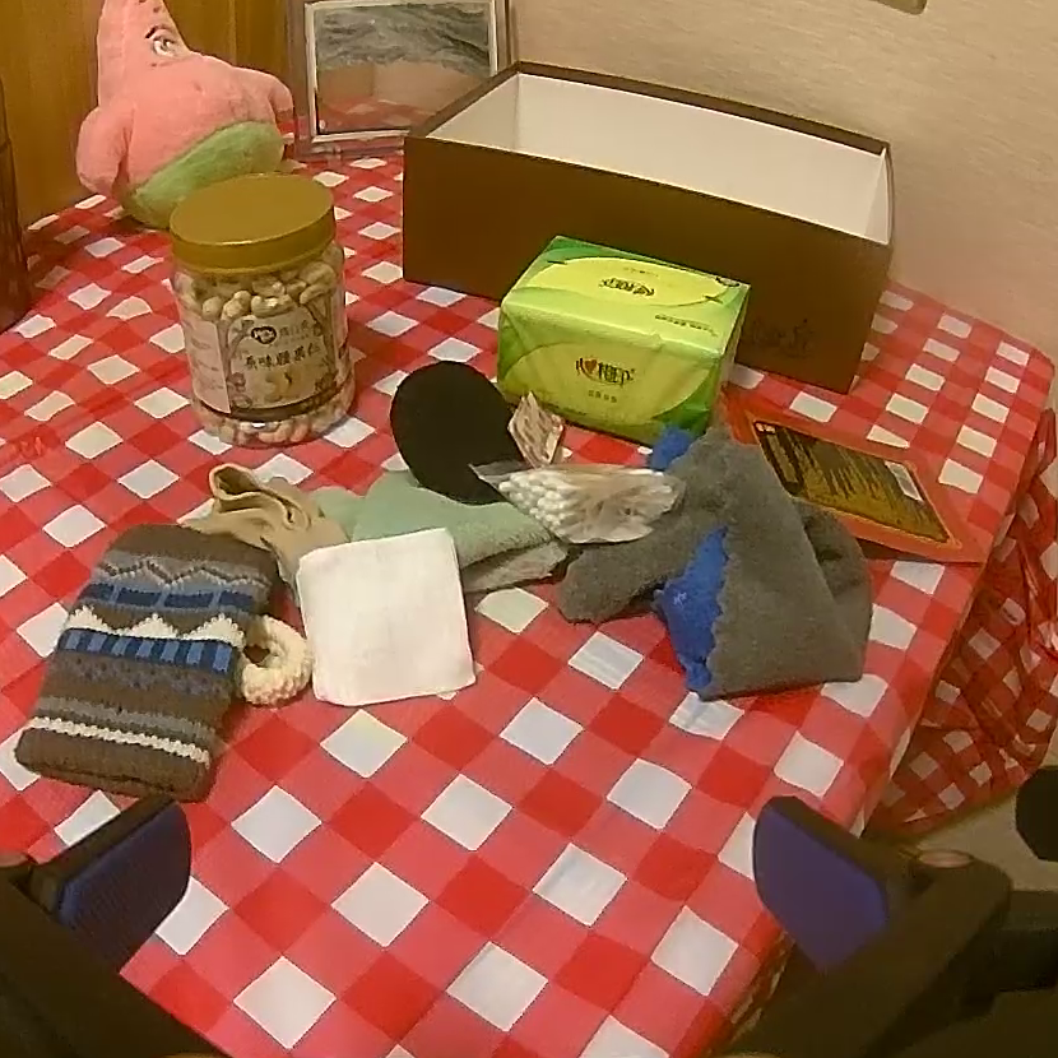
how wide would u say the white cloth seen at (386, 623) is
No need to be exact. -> about 73 millimeters
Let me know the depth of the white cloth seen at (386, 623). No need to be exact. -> about 428 millimeters
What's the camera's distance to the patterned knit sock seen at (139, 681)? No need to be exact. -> about 394 millimeters
